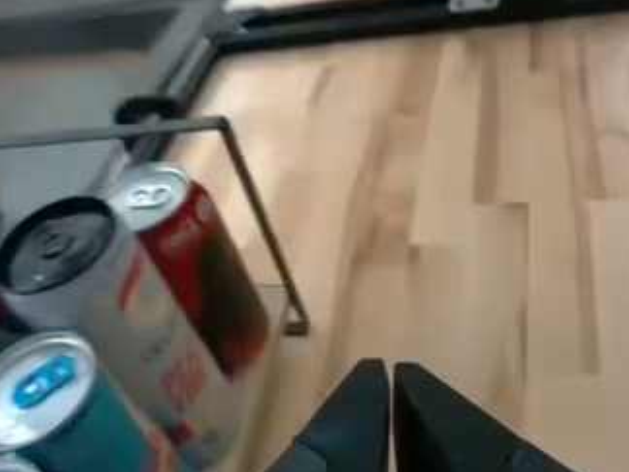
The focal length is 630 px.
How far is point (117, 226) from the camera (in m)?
0.256
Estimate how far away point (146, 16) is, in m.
3.129
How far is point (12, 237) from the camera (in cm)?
26.3
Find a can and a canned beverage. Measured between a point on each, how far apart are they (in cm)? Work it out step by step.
Can: pixel (164, 202), depth ≈ 31.2 cm
Canned beverage: pixel (78, 278), depth ≈ 24.0 cm
Difference in the image plane ≈ 4.0 cm
Depth difference = 31.2 − 24.0 = 7.2 cm
Distance = √(difference in the image plane² + depth difference²) = √(4.0² + 7.2²) = 8.2 cm
